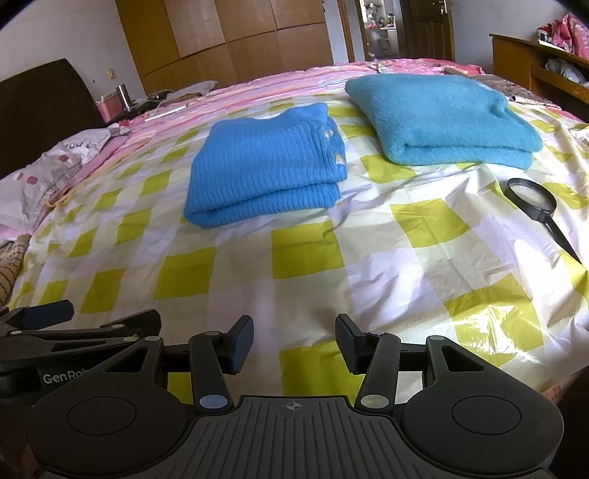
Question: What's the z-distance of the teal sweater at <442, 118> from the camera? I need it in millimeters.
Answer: That's 255 millimeters.

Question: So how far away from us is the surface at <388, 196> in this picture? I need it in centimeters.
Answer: Close to 24.2 centimeters.

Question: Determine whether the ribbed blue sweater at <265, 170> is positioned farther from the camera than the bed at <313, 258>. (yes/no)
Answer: yes

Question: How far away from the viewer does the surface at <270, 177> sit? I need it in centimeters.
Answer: The surface at <270, 177> sits about 25.1 centimeters away.

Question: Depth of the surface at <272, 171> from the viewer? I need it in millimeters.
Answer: About 252 millimeters from the camera.

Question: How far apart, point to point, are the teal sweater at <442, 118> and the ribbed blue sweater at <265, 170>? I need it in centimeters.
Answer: I'd say 21.1 centimeters.

